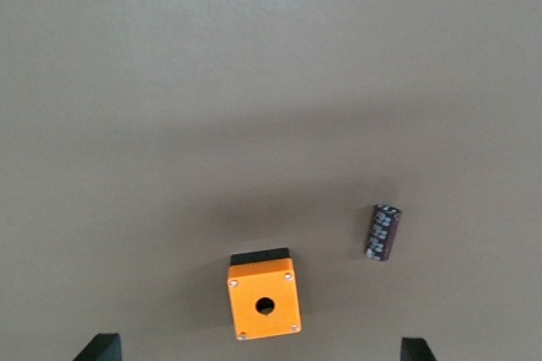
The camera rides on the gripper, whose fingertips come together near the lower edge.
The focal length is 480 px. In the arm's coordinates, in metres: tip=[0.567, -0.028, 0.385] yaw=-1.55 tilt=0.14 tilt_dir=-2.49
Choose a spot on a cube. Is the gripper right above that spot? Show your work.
Cube: pixel (264, 298)
Going straight down, the gripper lands at: (255, 152)
Gap right in the picture: about 0.005 m
Gap up in the picture: about -0.160 m
Picture right, in the arm's axes = (cos(yaw), sin(yaw)) = (cos(-1.55), sin(-1.55)) = (0.021, -1.000)
Picture up, in the arm's axes = (-sin(yaw), cos(yaw)) = (1.000, 0.021)
Move = gap right * picture right + gap up * picture up = 0.005 * (0.021, -1.000) + (-0.160) * (1.000, 0.021) = (-0.160, -0.008) m
Target = tip + move = (0.567, -0.028) + (-0.160, -0.008) = (0.407, -0.036) m
Distance to move = sqrt((-0.160)^2 + (-0.008)^2) = 0.160 m
Lined up (within 0.02 m)? 0.160 >= 0.02, so no
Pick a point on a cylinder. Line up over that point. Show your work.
Cylinder: pixel (381, 231)
Going straight down, the gripper lands at: (255, 152)
Gap right in the picture: about 0.143 m
Gap up in the picture: about -0.094 m
Picture right, in the arm's axes = (cos(yaw), sin(yaw)) = (cos(-1.55), sin(-1.55)) = (0.021, -1.000)
Picture up, in the arm's axes = (-sin(yaw), cos(yaw)) = (1.000, 0.021)
Move = gap right * picture right + gap up * picture up = 0.143 * (0.021, -1.000) + (-0.094) * (1.000, 0.021) = (-0.091, -0.145) m
Target = tip + move = (0.567, -0.028) + (-0.091, -0.145) = (0.476, -0.173) m
Distance to move = sqrt((-0.091)^2 + (-0.145)^2) = 0.171 m
Already lined up (within 0.02 m)? 0.171 >= 0.02, so no
